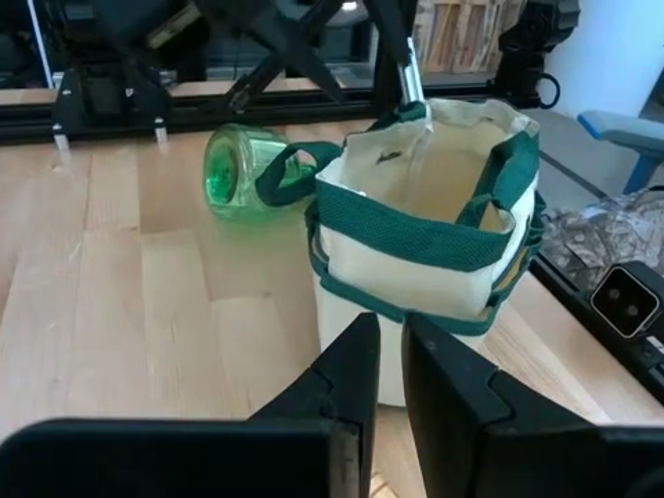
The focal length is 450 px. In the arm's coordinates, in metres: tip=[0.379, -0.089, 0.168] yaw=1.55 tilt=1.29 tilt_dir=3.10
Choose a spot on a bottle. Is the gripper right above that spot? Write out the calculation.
Bottle: pixel (245, 147)
Spot straight below the gripper: below the picture
Offset right in the picture ≈ -0.089 m
Offset up in the picture ≈ 0.274 m
Picture right, in the arm's axes = (cos(yaw), sin(yaw)) = (cos(1.55), sin(1.55)) = (0.021, 1.000)
Picture up, in the arm's axes = (-sin(yaw), cos(yaw)) = (-1.000, 0.021)
Move = offset right · picture right + offset up · picture up = -0.089 · (0.021, 1.000) + 0.274 · (-1.000, 0.021) = (-0.276, -0.083) m
New position = tip + move = (0.379, -0.089) + (-0.276, -0.083) = (0.103, -0.172) m
Distance to move = √((-0.276)² + (-0.083)²) = 0.288 m
Lined up (within 0.02 m)? 0.288 ≥ 0.02, so no
